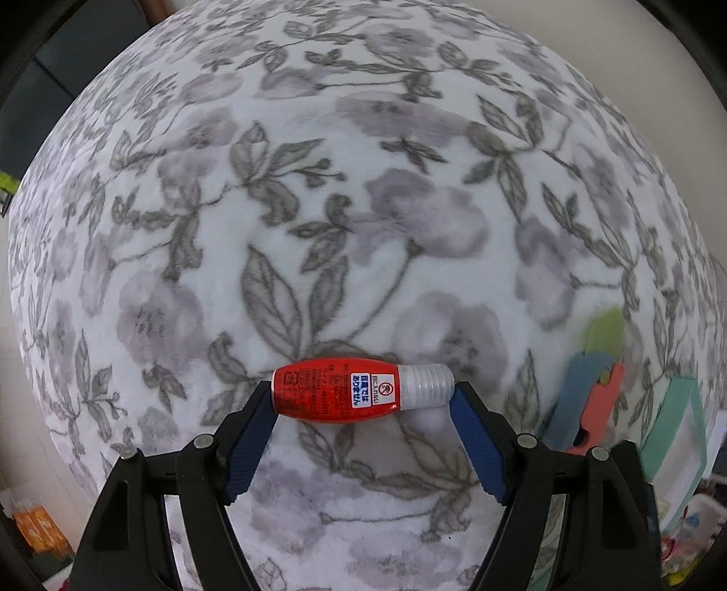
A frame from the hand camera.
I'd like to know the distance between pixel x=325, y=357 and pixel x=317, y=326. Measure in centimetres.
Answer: 1.3 cm
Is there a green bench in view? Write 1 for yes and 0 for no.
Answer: 0
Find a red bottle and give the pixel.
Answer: x=362, y=391
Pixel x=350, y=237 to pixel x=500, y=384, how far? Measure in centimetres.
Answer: 9.7 cm
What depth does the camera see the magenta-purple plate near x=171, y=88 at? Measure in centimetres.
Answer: no magenta-purple plate in view
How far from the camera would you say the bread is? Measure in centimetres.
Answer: not in view
